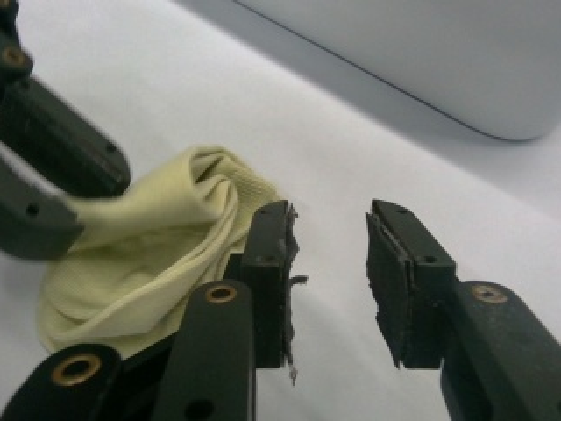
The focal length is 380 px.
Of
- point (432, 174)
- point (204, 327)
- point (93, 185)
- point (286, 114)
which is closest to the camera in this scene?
point (204, 327)

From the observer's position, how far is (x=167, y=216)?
109 mm

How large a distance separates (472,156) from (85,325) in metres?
0.172

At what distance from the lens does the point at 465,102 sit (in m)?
0.177

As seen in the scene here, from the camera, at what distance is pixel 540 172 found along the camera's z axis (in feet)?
0.560

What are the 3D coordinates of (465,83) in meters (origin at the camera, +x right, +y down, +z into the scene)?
(0.085, -0.058, 0.170)

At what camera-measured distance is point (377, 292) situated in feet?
0.310

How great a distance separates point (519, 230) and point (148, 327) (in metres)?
0.147

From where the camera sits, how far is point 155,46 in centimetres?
23.9

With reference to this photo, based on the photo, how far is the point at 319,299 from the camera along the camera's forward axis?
0.144 m

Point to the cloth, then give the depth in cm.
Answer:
[155, 255], 13.2 cm

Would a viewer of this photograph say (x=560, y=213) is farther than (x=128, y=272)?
Yes

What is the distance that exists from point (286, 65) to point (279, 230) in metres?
0.163

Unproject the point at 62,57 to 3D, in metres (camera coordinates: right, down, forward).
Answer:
(-0.132, -0.093, 0.235)

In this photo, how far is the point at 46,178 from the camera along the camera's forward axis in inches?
4.84

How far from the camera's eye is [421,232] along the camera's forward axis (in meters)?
0.085

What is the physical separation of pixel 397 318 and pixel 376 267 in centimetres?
1.8

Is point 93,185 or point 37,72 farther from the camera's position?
point 37,72
